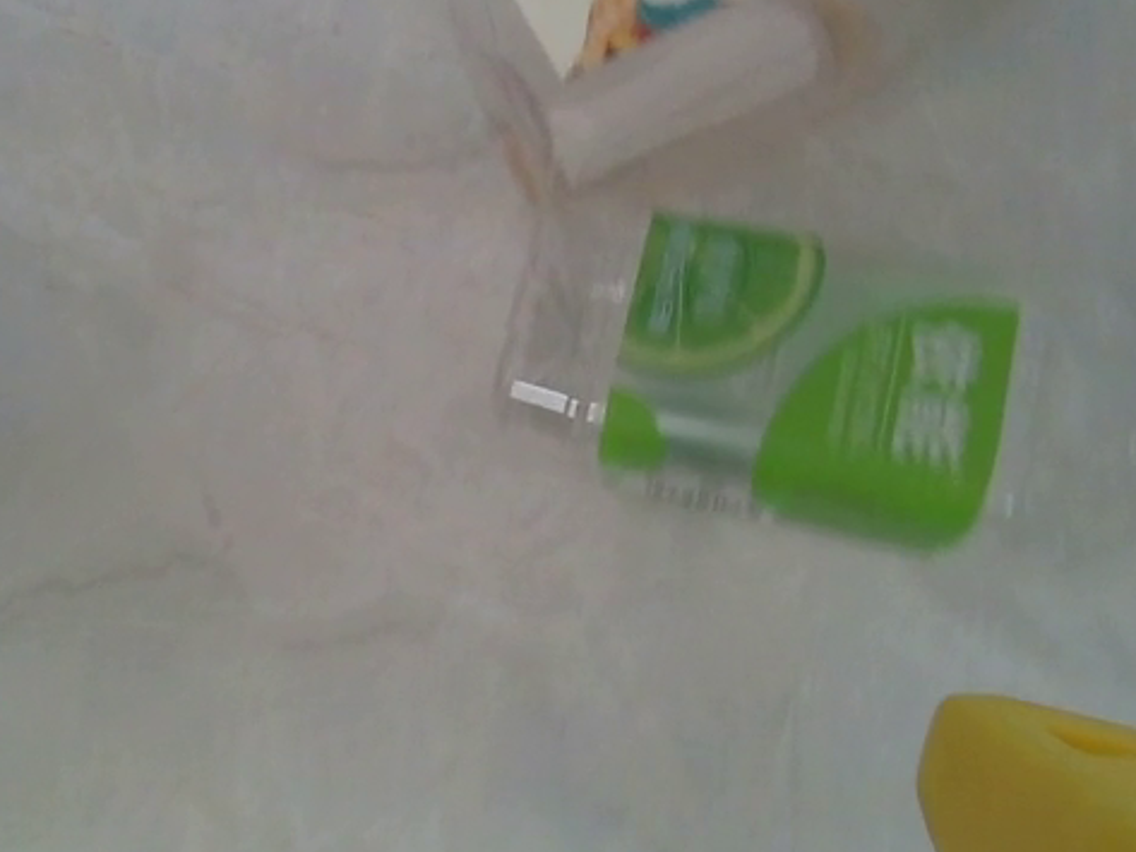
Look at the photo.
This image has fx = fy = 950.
Prompt: Robot gripper fingers open to 5 cm: is the green label narrow enough to fit between them? Return JSON.
Response: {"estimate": false}

Prompt: Which way must the green label move to be centred horizontally in the photo, right or left? Return JSON.
Response: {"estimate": "left"}

